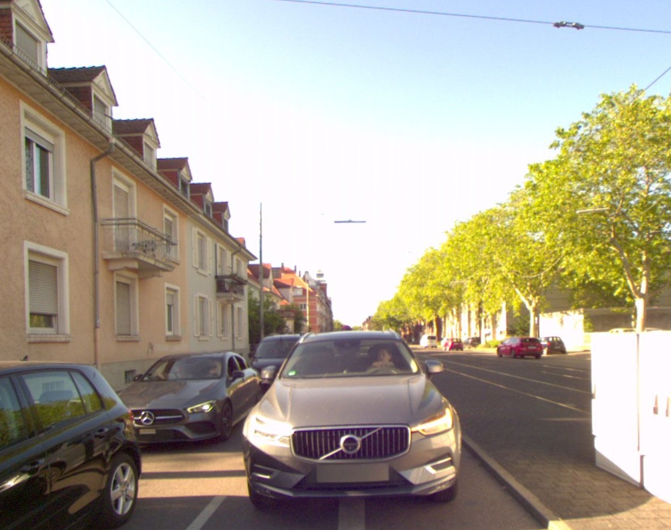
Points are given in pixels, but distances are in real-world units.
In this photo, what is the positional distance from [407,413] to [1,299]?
9925 mm

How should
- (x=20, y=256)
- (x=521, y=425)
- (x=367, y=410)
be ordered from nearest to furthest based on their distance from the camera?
(x=367, y=410), (x=521, y=425), (x=20, y=256)

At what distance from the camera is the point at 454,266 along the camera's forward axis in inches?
2356

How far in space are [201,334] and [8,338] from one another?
13.8m

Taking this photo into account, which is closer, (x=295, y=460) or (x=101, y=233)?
(x=295, y=460)

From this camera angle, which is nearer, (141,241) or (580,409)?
(580,409)

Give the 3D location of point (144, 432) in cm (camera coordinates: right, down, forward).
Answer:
(-269, 236, 673)

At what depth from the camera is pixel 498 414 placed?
9358mm

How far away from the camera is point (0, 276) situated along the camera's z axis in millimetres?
10578

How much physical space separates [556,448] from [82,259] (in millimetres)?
12631

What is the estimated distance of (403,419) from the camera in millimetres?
3877

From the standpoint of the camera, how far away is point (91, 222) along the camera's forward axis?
14.5 m

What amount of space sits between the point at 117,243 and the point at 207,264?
9329mm

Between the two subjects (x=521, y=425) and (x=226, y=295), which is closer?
(x=521, y=425)

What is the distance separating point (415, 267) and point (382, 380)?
7310cm

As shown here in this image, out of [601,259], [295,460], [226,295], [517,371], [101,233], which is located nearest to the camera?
[295,460]

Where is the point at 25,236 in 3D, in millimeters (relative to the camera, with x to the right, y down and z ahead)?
(-6944, -570, 11502)

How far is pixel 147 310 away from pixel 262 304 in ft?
69.9

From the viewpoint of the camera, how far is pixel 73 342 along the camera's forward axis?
12.9 meters

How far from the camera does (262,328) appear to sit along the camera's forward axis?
125 feet

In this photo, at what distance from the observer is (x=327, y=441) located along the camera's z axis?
3.66 metres

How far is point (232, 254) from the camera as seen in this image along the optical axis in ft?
102

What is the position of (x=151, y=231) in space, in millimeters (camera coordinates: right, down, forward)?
(-5724, -962, 15908)
